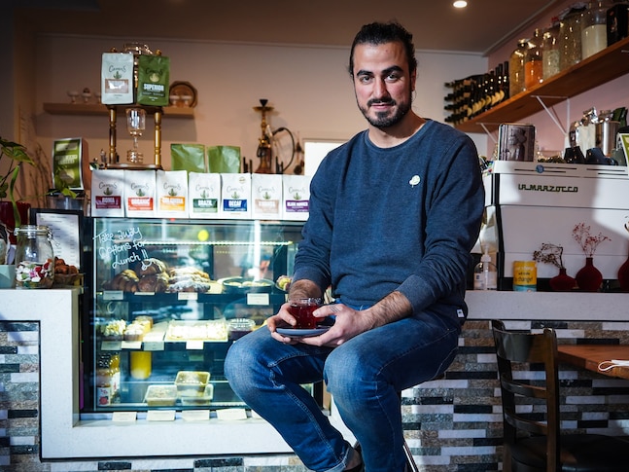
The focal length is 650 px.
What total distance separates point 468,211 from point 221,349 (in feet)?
4.53

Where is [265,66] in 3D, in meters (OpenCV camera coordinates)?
(-0.46, -1.60, 6.22)

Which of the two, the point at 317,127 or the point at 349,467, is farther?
the point at 317,127

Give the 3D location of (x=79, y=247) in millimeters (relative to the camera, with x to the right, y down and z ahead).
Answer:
(-904, 45, 2550)

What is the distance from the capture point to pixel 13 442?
231 cm

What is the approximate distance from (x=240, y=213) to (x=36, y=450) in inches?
43.5

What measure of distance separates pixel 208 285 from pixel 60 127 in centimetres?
405

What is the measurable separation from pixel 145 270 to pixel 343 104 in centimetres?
402

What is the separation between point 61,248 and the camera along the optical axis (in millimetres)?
2541

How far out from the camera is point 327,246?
6.33ft

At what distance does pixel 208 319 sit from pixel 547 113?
3.33 m

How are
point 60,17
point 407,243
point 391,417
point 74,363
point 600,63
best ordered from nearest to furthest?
point 391,417, point 407,243, point 74,363, point 600,63, point 60,17

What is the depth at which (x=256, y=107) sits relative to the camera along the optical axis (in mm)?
6068

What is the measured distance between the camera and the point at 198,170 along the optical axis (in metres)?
2.66

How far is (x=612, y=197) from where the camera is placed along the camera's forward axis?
2468mm

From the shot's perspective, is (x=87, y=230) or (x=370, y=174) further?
(x=87, y=230)

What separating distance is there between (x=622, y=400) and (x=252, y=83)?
183 inches

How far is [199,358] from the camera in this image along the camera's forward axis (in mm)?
2692

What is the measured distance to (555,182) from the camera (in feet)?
7.94

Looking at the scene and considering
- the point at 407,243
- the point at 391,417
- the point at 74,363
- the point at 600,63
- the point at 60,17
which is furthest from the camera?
the point at 60,17

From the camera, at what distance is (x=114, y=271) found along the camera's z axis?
2.58 metres

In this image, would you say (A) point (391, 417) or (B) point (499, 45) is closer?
(A) point (391, 417)

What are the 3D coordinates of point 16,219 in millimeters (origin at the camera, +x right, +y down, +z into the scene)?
(-1116, -62, 2492)
